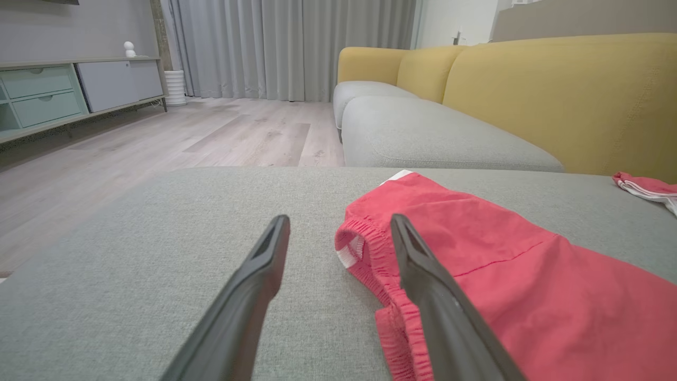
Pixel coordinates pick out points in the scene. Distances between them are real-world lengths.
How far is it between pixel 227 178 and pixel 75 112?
2028mm

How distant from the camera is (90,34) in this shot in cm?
196.2

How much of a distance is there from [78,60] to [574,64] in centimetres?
256.0

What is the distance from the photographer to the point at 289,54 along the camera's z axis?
333.6cm

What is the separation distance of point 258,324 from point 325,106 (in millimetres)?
3418

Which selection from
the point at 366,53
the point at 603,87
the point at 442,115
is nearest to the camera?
the point at 603,87

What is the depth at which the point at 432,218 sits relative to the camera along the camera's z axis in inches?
9.88

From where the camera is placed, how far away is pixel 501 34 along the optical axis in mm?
1528

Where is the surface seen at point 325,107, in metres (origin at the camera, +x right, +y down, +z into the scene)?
(-0.161, -1.166, 3.185)

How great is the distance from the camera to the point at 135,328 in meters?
0.182

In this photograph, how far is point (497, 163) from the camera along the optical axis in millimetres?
659

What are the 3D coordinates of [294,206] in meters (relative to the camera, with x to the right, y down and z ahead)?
(-0.055, 0.005, 0.326)

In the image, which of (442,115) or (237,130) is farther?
(237,130)

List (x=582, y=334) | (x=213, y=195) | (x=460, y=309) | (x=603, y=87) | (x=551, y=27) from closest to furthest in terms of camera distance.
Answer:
(x=460, y=309), (x=582, y=334), (x=213, y=195), (x=603, y=87), (x=551, y=27)

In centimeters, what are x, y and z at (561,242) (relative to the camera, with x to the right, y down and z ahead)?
(22.2, 4.0, 25.0)

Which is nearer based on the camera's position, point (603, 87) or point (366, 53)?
point (603, 87)

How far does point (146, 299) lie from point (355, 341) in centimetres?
16.8

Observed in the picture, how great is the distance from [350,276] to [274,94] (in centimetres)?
380.3

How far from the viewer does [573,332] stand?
0.561 ft

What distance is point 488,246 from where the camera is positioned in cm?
25.1

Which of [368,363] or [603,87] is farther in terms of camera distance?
[603,87]

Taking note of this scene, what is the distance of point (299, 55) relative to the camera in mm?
3355

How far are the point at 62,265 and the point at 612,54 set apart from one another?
1.148 meters
